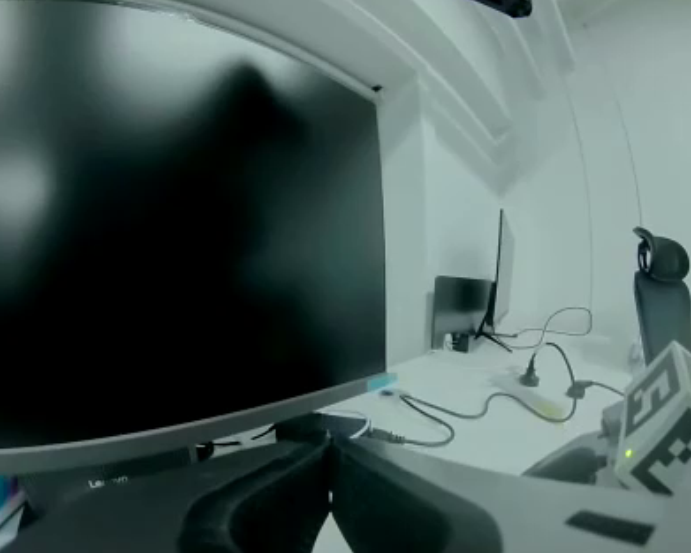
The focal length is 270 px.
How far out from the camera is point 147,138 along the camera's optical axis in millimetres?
131

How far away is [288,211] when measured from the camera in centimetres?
19.8

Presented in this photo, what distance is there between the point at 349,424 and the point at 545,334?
52.07 inches

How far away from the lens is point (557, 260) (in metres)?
1.36

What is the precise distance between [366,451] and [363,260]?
18.3cm

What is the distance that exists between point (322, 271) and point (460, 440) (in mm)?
318

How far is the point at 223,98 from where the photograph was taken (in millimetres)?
165

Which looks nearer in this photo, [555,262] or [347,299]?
[347,299]

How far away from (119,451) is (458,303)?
0.96m

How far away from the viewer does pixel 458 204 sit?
1.08 metres

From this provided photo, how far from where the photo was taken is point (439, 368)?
67.0 cm

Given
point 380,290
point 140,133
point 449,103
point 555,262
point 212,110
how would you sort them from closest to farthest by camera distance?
point 140,133, point 212,110, point 380,290, point 449,103, point 555,262

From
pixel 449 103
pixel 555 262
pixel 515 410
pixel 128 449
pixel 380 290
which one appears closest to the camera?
pixel 128 449

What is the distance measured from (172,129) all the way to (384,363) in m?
0.27

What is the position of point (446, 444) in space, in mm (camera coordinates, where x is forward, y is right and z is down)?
(316, 144, 229)

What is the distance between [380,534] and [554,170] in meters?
1.97

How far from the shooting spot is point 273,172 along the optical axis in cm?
19.0

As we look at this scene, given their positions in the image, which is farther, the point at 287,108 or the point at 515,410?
the point at 515,410

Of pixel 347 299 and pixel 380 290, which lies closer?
pixel 347 299

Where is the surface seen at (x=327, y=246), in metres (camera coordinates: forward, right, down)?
(0.221, -0.014, -0.025)

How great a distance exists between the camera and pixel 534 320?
4.613 feet

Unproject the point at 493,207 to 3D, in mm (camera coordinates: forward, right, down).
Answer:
(1467, 867, -417)

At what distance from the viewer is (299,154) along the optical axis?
20.7 centimetres
